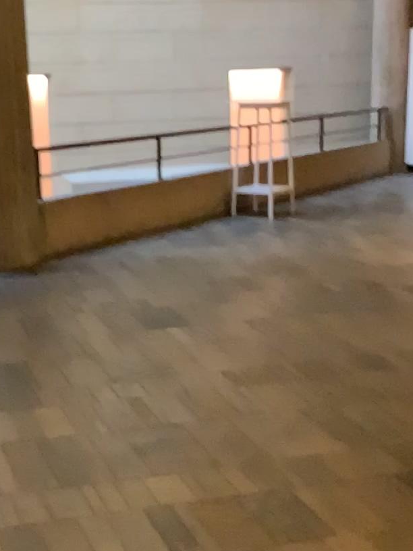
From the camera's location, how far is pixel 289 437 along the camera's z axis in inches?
176

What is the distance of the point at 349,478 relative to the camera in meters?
4.04

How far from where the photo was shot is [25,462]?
423 cm

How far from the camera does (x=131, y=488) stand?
13.0 feet
